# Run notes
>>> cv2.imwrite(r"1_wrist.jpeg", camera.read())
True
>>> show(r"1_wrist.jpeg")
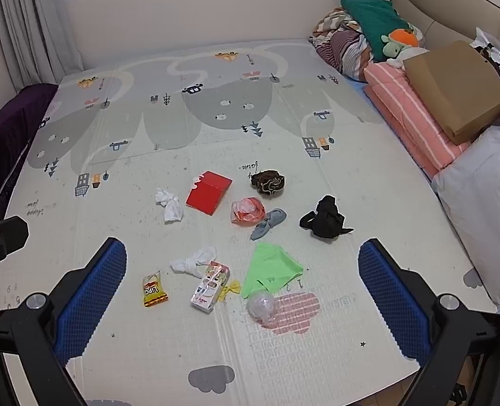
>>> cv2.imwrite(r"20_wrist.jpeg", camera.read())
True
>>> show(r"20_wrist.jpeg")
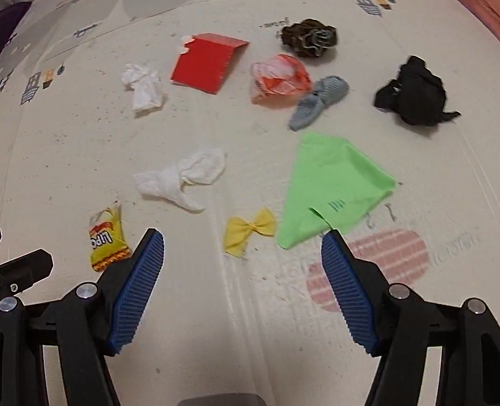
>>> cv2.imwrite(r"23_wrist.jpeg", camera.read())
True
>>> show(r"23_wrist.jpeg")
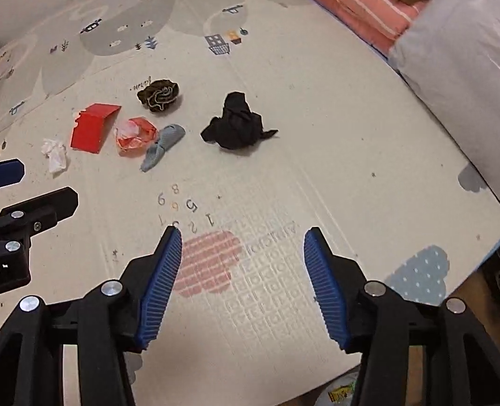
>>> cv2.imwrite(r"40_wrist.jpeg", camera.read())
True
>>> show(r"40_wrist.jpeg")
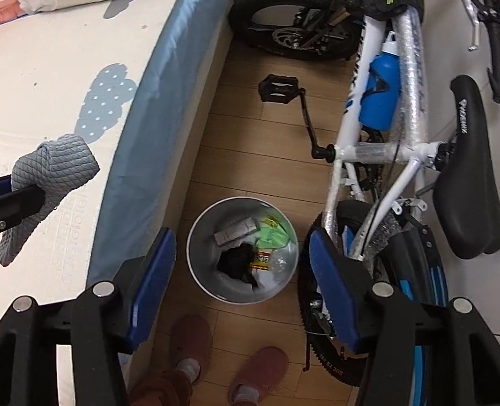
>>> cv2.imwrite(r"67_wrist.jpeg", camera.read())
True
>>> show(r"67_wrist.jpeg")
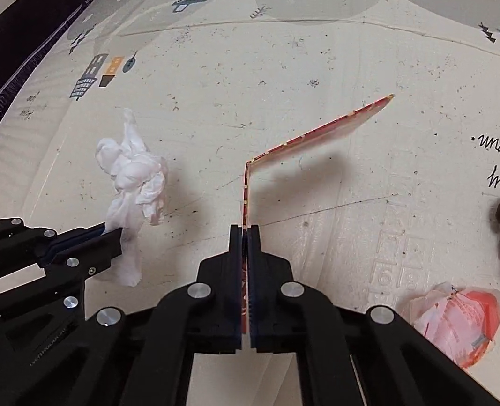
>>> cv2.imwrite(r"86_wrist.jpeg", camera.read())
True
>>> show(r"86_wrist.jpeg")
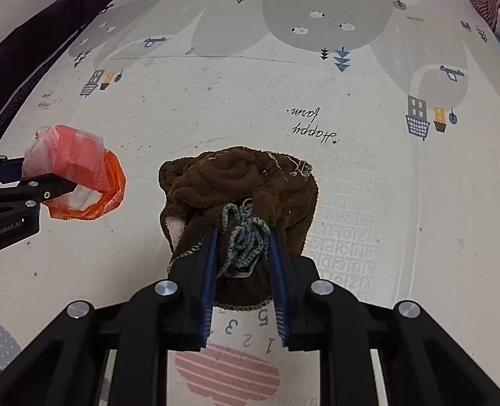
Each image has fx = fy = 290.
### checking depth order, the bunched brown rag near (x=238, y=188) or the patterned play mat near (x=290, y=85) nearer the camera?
The bunched brown rag.

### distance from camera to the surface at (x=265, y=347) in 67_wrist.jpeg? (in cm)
Maybe 7.5 centimeters.

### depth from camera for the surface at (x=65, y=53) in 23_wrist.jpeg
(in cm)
Looks like 79.7 centimeters.

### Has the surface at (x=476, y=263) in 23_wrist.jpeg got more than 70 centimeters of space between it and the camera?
Nope.

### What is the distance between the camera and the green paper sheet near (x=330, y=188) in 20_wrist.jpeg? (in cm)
Its depth is about 36.4 centimeters.

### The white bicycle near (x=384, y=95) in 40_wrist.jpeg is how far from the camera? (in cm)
Looks like 46.1 centimeters.

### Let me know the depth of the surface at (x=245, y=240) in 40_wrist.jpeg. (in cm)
82.3 centimeters.

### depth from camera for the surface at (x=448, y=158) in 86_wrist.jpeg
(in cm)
It's 45.5 centimeters away.

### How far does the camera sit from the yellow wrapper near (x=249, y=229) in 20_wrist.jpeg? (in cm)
Roughly 35.0 centimeters.

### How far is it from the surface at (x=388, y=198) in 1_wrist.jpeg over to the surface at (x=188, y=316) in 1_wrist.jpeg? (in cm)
Close to 70.0 centimeters.

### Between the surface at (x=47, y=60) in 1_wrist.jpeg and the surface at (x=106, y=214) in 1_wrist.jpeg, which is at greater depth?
Farther: the surface at (x=47, y=60) in 1_wrist.jpeg

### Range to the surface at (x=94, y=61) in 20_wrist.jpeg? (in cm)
Depth: 50.5 centimeters.

